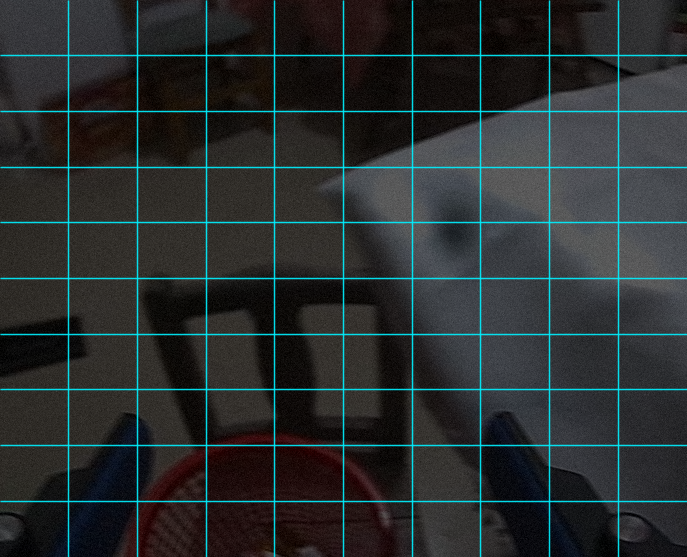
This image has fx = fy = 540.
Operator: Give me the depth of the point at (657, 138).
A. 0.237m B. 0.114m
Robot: A
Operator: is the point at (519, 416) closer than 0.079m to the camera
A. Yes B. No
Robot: B
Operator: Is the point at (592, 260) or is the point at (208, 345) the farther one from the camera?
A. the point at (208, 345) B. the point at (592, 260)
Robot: A
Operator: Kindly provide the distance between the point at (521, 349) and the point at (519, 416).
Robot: 0.022m
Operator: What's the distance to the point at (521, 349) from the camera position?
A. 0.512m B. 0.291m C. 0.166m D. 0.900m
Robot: C
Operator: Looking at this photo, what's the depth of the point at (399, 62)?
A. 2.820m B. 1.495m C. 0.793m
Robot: B
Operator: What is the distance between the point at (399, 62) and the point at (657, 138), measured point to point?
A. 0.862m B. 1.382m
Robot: B
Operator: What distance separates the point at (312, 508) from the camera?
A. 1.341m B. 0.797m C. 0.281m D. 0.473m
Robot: D
